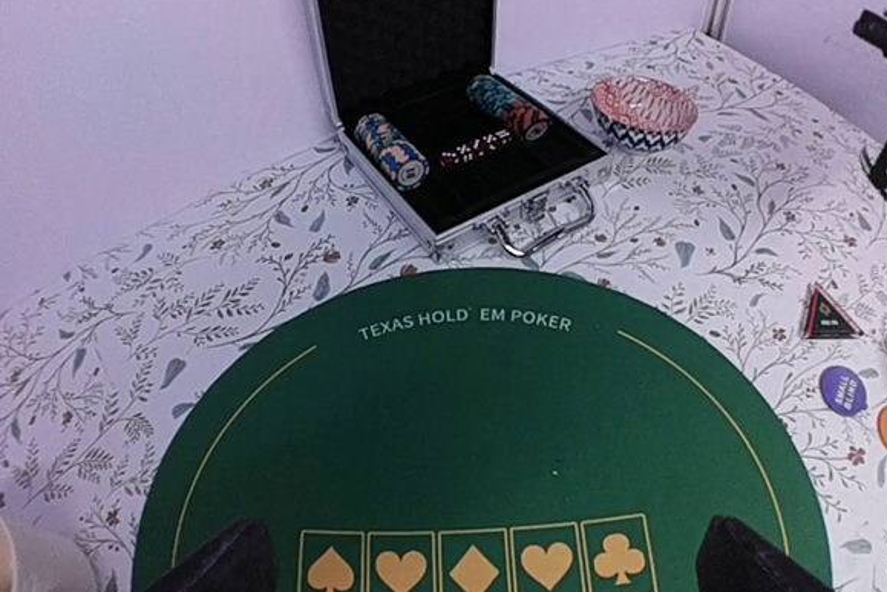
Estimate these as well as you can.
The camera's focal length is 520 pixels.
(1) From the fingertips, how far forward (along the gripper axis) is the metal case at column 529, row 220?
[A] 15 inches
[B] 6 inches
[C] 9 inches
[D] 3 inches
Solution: A
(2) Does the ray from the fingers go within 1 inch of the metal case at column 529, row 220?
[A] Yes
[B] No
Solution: B
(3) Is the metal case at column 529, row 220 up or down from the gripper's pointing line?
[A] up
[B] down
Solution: B
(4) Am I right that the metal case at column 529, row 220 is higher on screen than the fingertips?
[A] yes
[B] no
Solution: A
